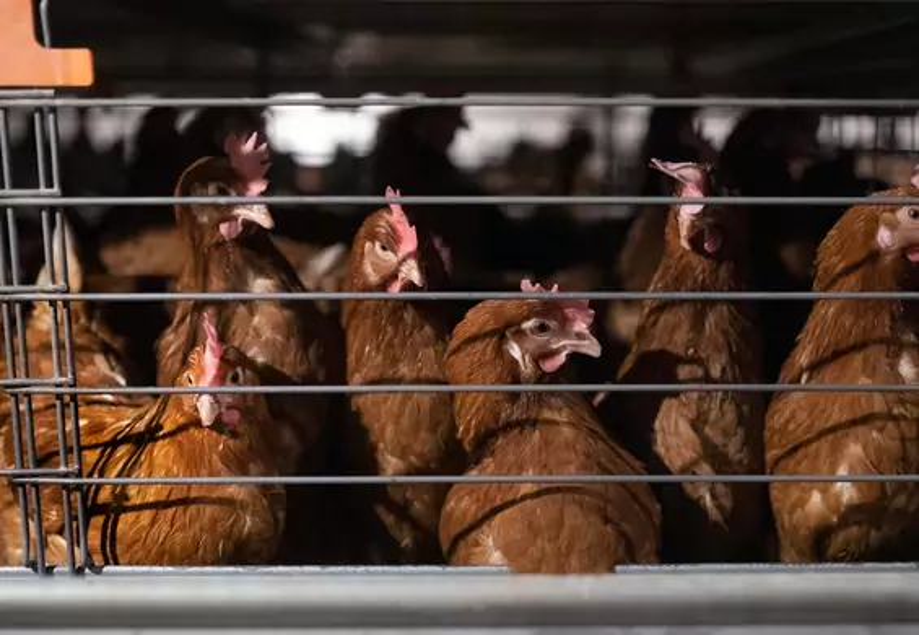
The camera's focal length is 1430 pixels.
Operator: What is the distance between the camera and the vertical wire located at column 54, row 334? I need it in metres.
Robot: 1.04
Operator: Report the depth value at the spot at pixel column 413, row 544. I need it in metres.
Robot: 1.28
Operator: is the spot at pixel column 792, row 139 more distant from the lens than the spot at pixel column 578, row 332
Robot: yes
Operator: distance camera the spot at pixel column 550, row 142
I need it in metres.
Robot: 1.54
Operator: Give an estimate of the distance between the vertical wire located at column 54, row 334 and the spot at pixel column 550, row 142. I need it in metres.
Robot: 0.67
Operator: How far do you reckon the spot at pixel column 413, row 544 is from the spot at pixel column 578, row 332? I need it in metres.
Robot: 0.24
